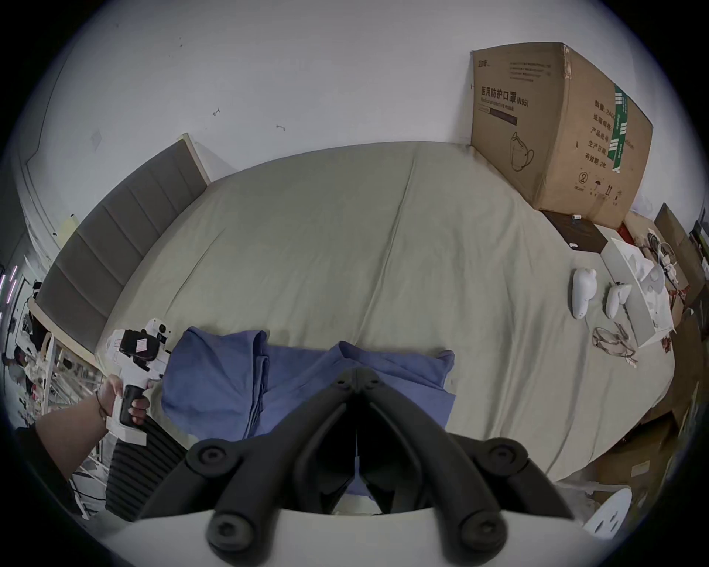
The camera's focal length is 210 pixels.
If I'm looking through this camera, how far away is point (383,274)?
Roughly 34.5 cm.
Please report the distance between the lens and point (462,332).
Roughly 26.4 cm.
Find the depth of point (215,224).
Roughly 58.7 cm.
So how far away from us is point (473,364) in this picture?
Roughly 23.5 cm.
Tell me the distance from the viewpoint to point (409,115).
Roughly 73.6 cm.
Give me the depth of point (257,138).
Roughly 85.0 cm.
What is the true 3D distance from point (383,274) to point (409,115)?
Roughly 87.3 cm.
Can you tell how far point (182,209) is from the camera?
Roughly 83.1 cm.
